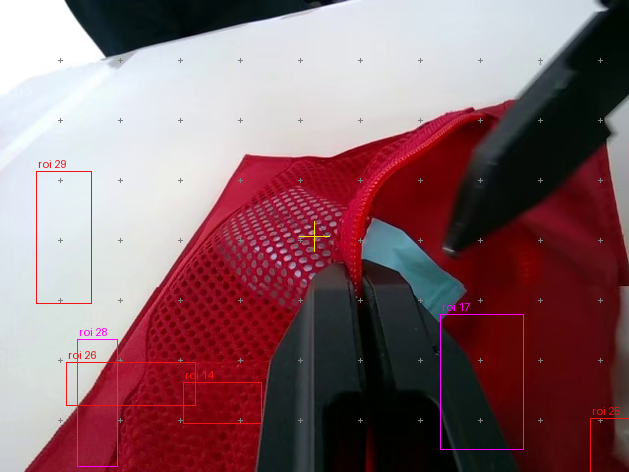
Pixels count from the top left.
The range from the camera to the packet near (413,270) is 120 mm.
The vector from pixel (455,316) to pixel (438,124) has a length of 59 mm.
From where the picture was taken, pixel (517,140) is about 97 mm away.
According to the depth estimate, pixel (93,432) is 122 mm from the camera.
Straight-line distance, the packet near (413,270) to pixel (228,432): 70 mm.
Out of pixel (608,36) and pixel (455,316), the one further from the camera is pixel (455,316).
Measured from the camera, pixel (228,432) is 102 mm away.
